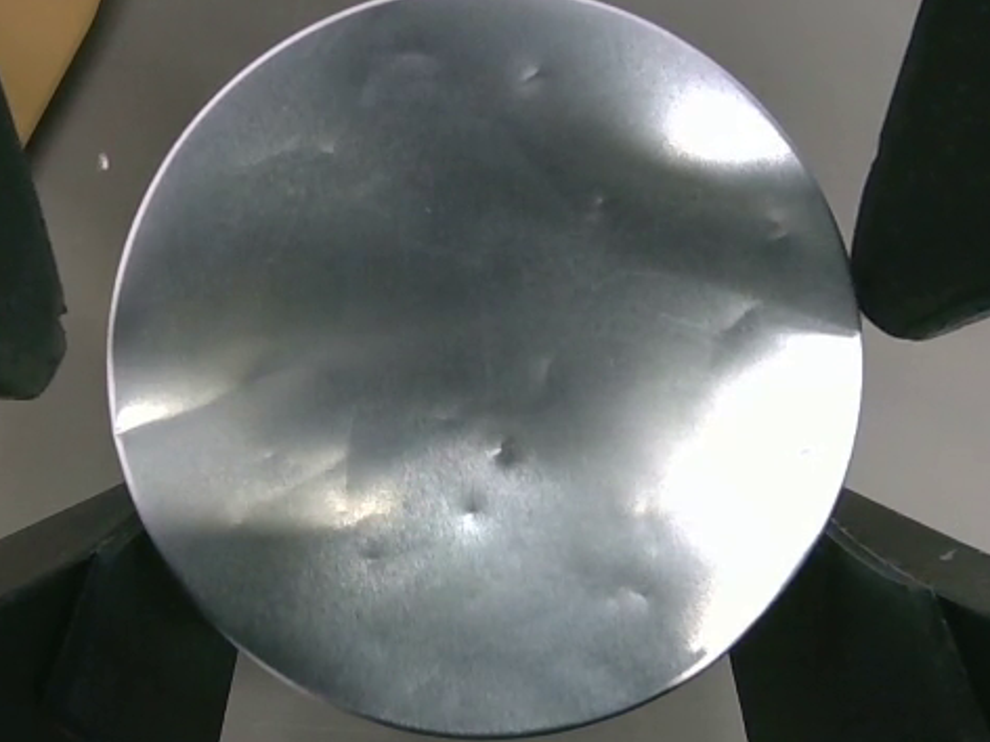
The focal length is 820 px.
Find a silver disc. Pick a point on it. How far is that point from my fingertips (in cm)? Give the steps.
Where the fingertips would meet: pixel (483, 440), depth: about 14.9 cm
Silver disc: pixel (483, 332), depth: about 8.5 cm
Ahead = object depth - fingertip depth = 8.5 - 14.9 = -6.4 cm
Right of the fingertips: about 0.0 cm
Down from the fingertips: about -1.9 cm
Distance = sqrt(ahead^2 + right^2 + down^2) = sqrt((-6.4)^2 + 0.0^2 + (-1.9)^2) = 6.7 cm
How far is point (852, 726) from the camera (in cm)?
8.6
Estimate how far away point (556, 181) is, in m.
0.09
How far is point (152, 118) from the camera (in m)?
0.16
